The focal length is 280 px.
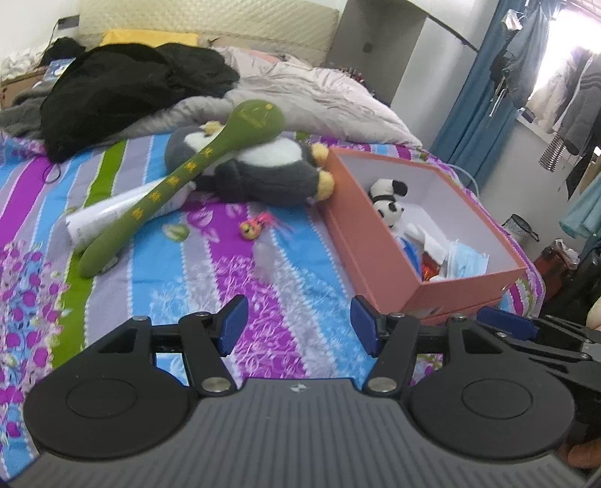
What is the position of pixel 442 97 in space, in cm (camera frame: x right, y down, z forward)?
(121.7, -118.2, 196.9)

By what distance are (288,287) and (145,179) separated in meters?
0.338

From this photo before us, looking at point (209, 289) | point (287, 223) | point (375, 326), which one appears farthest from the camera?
point (287, 223)

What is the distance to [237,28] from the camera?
4.792 ft

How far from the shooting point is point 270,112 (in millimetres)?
478

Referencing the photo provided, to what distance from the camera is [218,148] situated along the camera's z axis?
0.434 meters

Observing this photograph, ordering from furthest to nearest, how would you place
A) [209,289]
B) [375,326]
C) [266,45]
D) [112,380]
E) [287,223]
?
[266,45], [287,223], [209,289], [375,326], [112,380]

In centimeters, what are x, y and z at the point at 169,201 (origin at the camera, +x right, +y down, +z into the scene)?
(-20.5, -5.5, 40.9)

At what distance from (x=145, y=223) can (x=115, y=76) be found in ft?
1.254

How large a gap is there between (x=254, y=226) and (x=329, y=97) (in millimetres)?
814

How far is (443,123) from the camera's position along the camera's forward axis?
2204 millimetres

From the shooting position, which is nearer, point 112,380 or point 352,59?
point 112,380

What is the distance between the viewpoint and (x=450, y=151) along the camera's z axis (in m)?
2.249

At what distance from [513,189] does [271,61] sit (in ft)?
6.959

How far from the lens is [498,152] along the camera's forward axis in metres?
1.886

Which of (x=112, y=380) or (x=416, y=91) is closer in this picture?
(x=112, y=380)

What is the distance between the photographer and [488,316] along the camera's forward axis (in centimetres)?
17.5

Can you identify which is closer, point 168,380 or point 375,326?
point 168,380

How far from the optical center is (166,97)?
554 millimetres

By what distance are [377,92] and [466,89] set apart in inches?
34.24

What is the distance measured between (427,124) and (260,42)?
1.546m

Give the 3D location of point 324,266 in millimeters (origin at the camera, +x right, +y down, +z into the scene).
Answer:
(38, 48, 438)

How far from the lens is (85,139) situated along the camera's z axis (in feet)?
1.504
